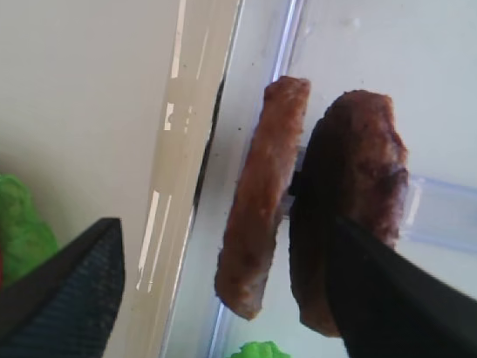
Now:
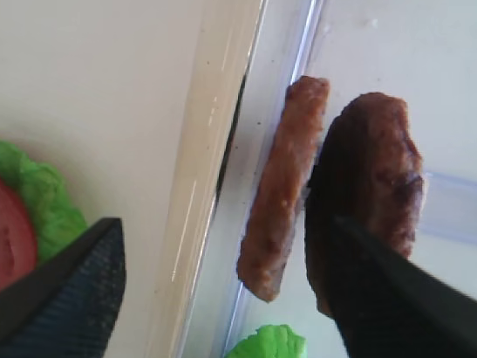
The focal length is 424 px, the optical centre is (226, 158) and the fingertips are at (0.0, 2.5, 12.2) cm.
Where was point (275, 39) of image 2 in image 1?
[253, 42]
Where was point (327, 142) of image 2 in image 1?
[310, 146]
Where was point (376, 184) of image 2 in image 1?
[357, 176]
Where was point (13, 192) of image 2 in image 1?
out of view
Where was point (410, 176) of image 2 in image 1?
[393, 167]
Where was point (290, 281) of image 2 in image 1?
[273, 296]
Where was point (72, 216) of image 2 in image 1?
[40, 230]
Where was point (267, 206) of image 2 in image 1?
[244, 215]
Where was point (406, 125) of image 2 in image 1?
[392, 118]
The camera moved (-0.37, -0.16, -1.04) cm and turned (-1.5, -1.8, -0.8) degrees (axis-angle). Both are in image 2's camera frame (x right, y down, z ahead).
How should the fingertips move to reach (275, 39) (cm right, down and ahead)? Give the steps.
Match in image 1: (253, 42)
Lens distortion: small
Corrected for the turn = (253, 42) rotated by (1.5, 1.8, 0.8) degrees = (268, 30)
Parallax in y = 30 - 39 = -9 px, too small to triangulate
Depth by eye ≈ 21.6 cm
Right of the camera = (x - centre x) * depth / focal length = (275 - 226) * 21.6 / 424 = 2.5 cm
Down from the camera = (y - centre y) * depth / focal length = (39 - 158) * 21.6 / 424 = -6.1 cm
Offset = (right, down, depth) - fingertips = (2.5, -6.1, 21.6) - (0.0, 2.5, 12.2) = (2.5, -8.6, 9.4) cm
Between the fingers? no
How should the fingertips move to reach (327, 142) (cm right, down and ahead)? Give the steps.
Match in image 1: (310, 146)
Lens distortion: small
Corrected for the turn = (310, 146) rotated by (1.5, 1.8, 0.8) degrees = (324, 136)
Parallax in y = 136 - 142 = -6 px, too small to triangulate
Depth by eye ≈ 20.0 cm
Right of the camera = (x - centre x) * depth / focal length = (327 - 226) * 20.0 / 424 = 4.8 cm
Down from the camera = (y - centre y) * depth / focal length = (142 - 158) * 20.0 / 424 = -0.8 cm
Offset = (right, down, depth) - fingertips = (4.8, -0.8, 20.0) - (0.0, 2.5, 12.2) = (4.8, -3.3, 7.8) cm
Between the fingers? no
